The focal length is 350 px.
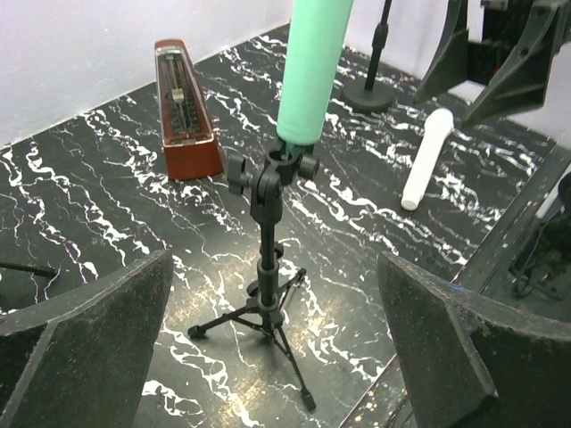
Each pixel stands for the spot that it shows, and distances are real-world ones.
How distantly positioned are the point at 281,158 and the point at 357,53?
28.90 inches

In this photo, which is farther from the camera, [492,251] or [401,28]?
[401,28]

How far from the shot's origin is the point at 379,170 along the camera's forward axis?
1.970 ft

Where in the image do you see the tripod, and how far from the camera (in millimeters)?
[266, 222], 236 millimeters

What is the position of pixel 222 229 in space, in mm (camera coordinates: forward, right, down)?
(522, -84, 19)

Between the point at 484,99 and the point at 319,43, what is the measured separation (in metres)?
0.239

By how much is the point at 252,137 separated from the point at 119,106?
11.53 inches

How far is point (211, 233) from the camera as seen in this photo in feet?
1.695

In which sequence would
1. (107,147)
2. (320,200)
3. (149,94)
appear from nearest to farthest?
(320,200), (107,147), (149,94)

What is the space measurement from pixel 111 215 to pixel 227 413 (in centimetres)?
33.6

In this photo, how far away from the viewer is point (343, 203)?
21.84 inches

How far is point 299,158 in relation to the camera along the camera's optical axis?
0.235 metres

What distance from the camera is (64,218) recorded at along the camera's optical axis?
0.530 m

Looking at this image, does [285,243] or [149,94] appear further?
[149,94]

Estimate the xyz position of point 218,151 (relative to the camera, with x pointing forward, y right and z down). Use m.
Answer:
(0.562, -0.098, -0.106)

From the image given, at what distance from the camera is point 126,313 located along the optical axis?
10.4 cm

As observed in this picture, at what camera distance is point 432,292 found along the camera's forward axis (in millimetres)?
98

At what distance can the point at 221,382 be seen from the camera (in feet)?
1.283
